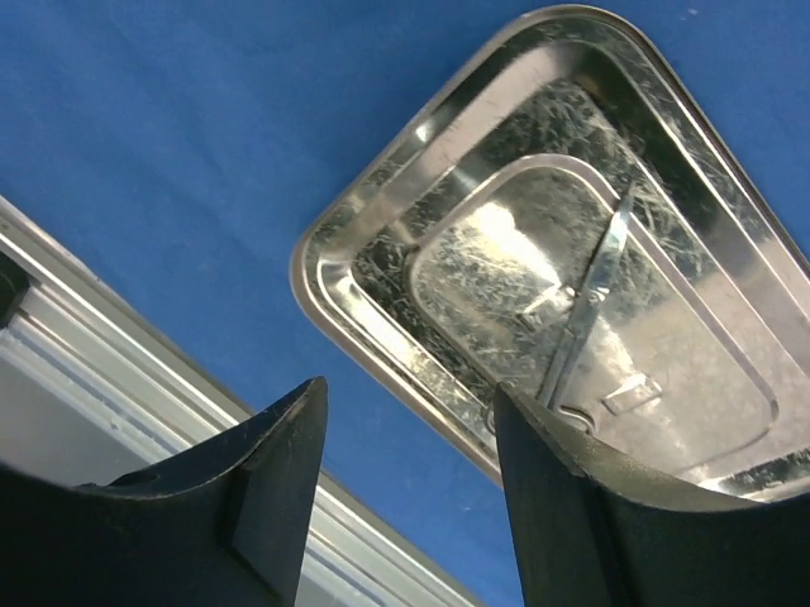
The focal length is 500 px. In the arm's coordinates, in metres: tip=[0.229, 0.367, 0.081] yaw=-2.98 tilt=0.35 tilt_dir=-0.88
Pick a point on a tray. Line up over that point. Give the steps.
Tray: at (443, 271)
Where the gripper would land: (440, 269)
Gap right in the image ≈ 0.001 m
Gap up in the image ≈ 0.000 m
Image right, in the arm's axes = (cos(yaw), sin(yaw)) = (cos(-2.98), sin(-2.98)) = (-0.987, -0.161)
Image up, in the arm's axes = (-sin(yaw), cos(yaw)) = (0.161, -0.987)
Move = gap right × image right + gap up × image up = 0.001 × (-0.987, -0.161) + 0.000 × (0.161, -0.987) = (-0.001, 0.000) m
New position = tip + move = (0.229, 0.367) + (-0.001, 0.000) = (0.228, 0.367) m
Length of the move = √((-0.001)² + 0.000²) = 0.001 m
Lined up before the move (within 0.02 m)? 0.001 < 0.02, so yes
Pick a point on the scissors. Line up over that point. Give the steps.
Scissors: at (603, 268)
Where the gripper would land: (440, 269)
Gap right in the image ≈ 0.062 m
Gap up in the image ≈ 0.007 m
Image right, in the arm's axes = (cos(yaw), sin(yaw)) = (cos(-2.98), sin(-2.98)) = (-0.987, -0.161)
Image up, in the arm's axes = (-sin(yaw), cos(yaw)) = (0.161, -0.987)
Move = gap right × image right + gap up × image up = 0.062 × (-0.987, -0.161) + 0.007 × (0.161, -0.987) = (-0.060, -0.017) m
New position = tip + move = (0.229, 0.367) + (-0.060, -0.017) = (0.169, 0.350) m
Length of the move = √((-0.060)² + (-0.017)²) = 0.062 m
Lined up before the move (within 0.02 m)? 0.062 ≥ 0.02, so no
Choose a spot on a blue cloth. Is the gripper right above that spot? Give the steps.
Blue cloth: at (181, 133)
Where the gripper would land: (440, 269)
Gap right in the image ≈ -0.102 m
Gap up in the image ≈ 0.050 m
Image right, in the arm's axes = (cos(yaw), sin(yaw)) = (cos(-2.98), sin(-2.98)) = (-0.987, -0.161)
Image up, in the arm's axes = (-sin(yaw), cos(yaw)) = (0.161, -0.987)
Move = gap right × image right + gap up × image up = -0.102 × (-0.987, -0.161) + 0.050 × (0.161, -0.987) = (0.109, -0.033) m
New position = tip + move = (0.229, 0.367) + (0.109, -0.033) = (0.338, 0.334) m
Length of the move = √(0.109² + (-0.033)²) = 0.114 m
Lined up (within 0.02 m)? 0.114 ≥ 0.02, so no
